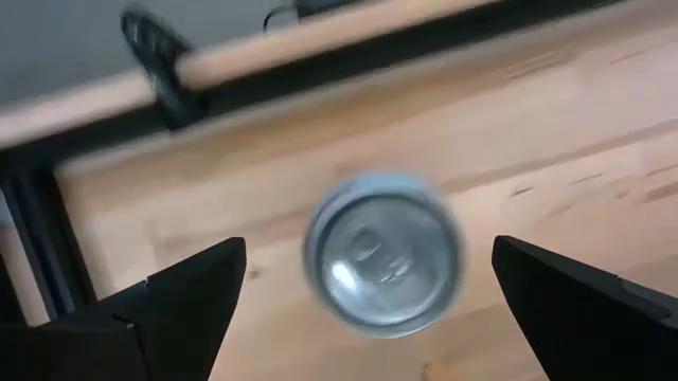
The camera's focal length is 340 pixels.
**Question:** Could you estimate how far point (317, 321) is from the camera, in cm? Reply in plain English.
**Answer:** In camera coordinates, point (317, 321) has a depth of 24.7 cm.

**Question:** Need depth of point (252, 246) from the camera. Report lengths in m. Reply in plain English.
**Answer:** The camera sees point (252, 246) at a depth of 0.243 m.

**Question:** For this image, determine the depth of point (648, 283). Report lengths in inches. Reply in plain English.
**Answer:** From where the picture was taken, point (648, 283) is about 9.8 in away.

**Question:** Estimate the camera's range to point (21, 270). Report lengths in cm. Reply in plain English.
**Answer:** Along the camera's viewing axis, point (21, 270) is 23.6 cm out.

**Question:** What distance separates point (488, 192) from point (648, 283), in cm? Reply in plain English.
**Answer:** Point (648, 283) lies at a distance from point (488, 192) of about 13.8 cm.

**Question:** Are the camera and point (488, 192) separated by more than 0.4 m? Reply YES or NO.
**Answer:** NO

